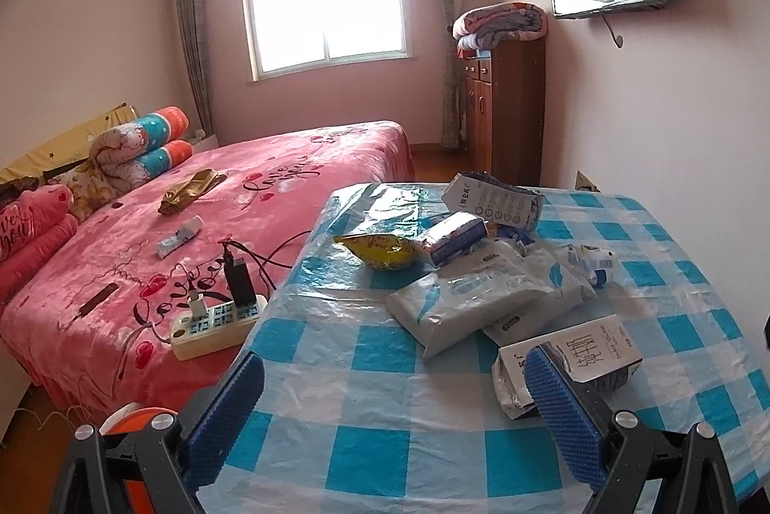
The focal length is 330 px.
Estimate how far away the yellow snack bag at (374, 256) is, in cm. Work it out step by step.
Actual span ≈ 4.1 cm
Opposite edges: (374, 234), (374, 268)
Span in the image = 268 − 234 = 34 px
Depth = focal length × actual span / span in the image = 330 × 4.1 / 34 = 39.8 cm
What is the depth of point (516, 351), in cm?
23.5
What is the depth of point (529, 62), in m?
1.360
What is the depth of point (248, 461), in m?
0.196
